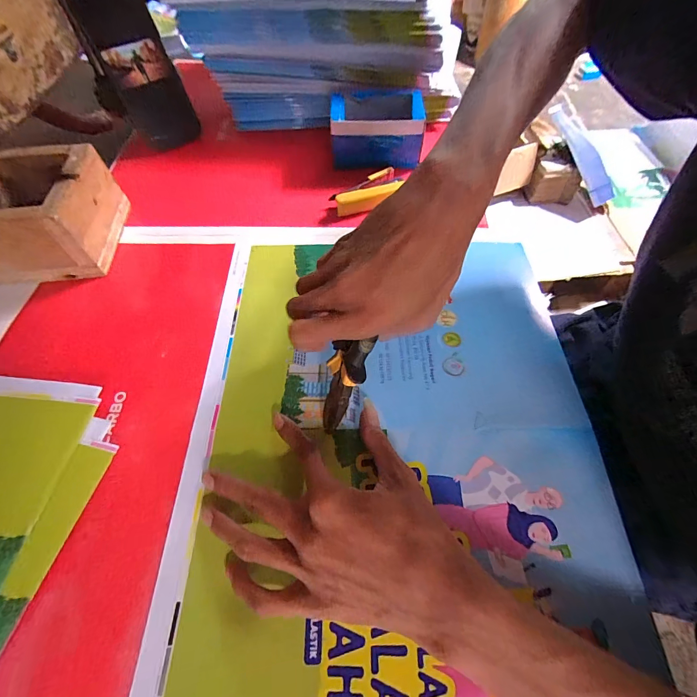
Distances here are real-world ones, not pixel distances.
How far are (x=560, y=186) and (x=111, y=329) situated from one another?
1562mm

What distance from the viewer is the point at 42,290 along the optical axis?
380mm

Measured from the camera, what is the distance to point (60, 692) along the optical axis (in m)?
0.21

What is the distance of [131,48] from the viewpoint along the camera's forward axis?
449 mm

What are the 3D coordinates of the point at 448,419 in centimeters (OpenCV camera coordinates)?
(8.2, 5.8, 29.3)

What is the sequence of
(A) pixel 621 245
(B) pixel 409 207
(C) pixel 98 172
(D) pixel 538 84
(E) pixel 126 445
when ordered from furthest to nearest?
(A) pixel 621 245, (C) pixel 98 172, (E) pixel 126 445, (D) pixel 538 84, (B) pixel 409 207

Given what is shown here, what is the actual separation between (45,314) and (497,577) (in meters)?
0.47

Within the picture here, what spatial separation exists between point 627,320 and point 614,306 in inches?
7.51

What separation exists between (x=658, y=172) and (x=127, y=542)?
2184mm

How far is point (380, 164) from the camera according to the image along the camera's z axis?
477 mm

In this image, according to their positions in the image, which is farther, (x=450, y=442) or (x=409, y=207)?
(x=450, y=442)

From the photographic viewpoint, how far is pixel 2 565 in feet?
0.77

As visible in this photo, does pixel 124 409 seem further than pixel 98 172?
No

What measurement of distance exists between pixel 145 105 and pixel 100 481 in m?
0.49

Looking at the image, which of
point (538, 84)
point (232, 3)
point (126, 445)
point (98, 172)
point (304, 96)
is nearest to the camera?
point (538, 84)

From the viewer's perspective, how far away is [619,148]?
1814mm

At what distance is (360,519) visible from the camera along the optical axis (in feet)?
0.69

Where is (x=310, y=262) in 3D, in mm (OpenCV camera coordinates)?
(-41, -95, 392)

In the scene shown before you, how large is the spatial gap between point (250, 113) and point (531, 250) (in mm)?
1258

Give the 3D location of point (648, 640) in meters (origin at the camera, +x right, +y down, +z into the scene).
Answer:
(0.187, 0.182, 0.221)

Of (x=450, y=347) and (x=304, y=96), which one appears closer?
(x=450, y=347)

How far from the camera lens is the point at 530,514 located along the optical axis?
0.841 ft

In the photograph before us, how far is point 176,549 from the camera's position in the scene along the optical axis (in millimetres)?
248
